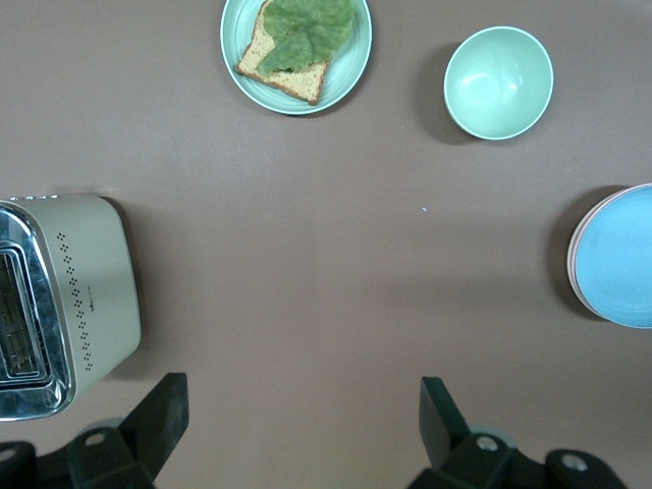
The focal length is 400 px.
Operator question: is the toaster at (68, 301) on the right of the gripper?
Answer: no
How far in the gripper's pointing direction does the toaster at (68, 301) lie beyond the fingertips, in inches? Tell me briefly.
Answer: For the fingertips to be even with the toaster at (68, 301), the arm must advance 11.0in.
